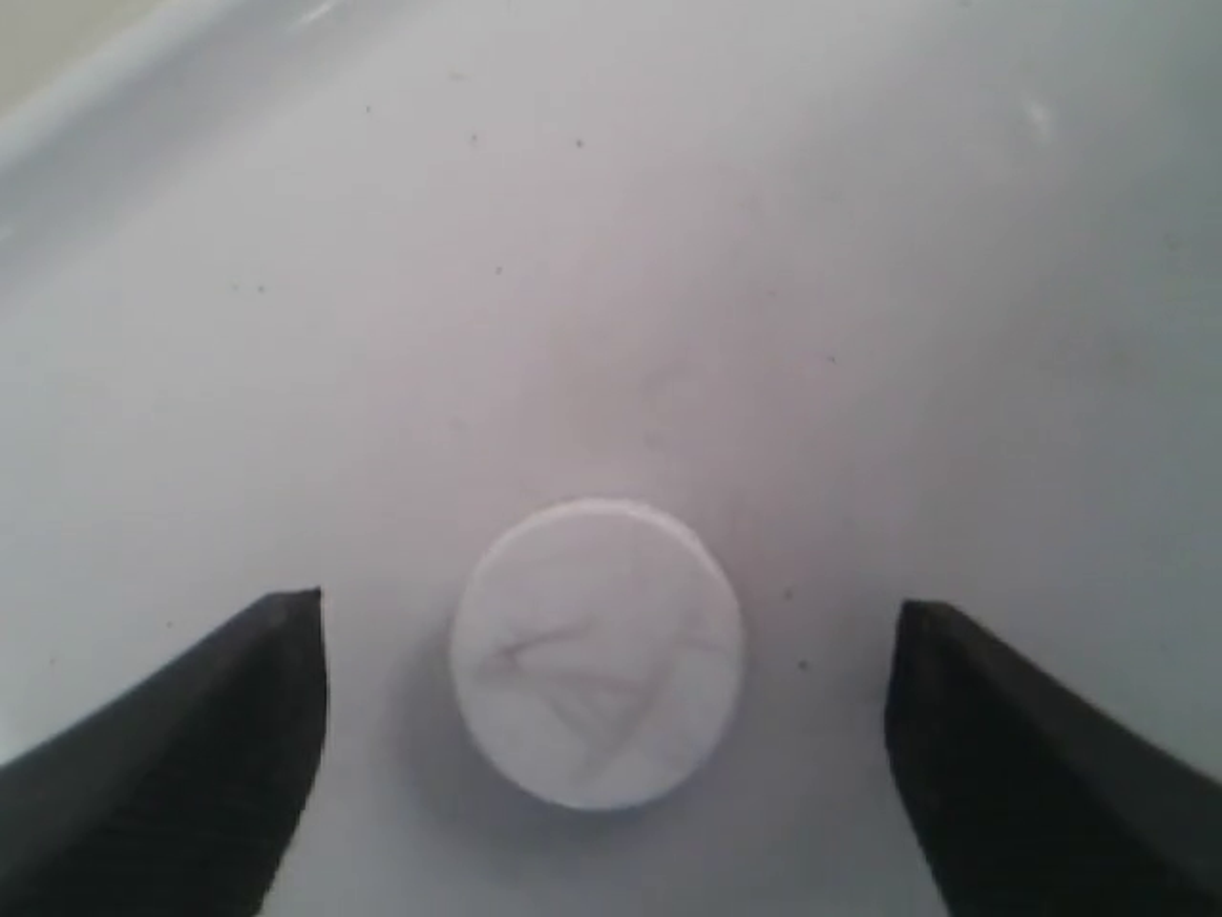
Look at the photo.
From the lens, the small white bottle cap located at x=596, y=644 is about 13.0 cm away.
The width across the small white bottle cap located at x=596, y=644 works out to 4.0 cm.
